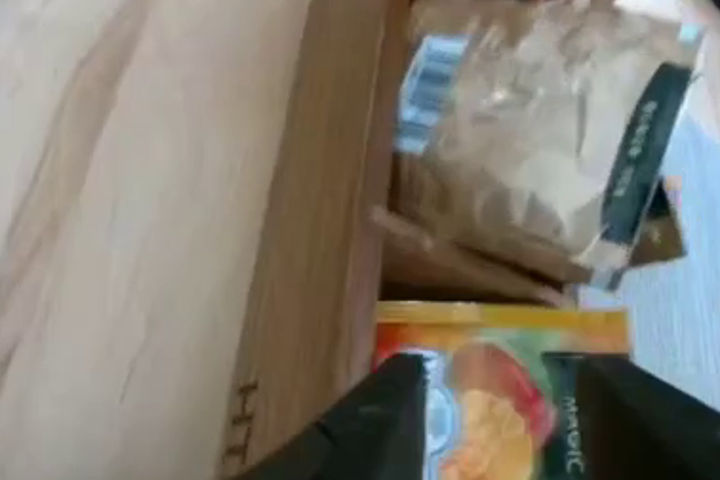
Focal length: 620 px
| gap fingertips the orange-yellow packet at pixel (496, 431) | 2.7 centimeters. |
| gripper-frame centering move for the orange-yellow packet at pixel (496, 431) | 0.1 centimeters right, 2.3 centimeters down. |
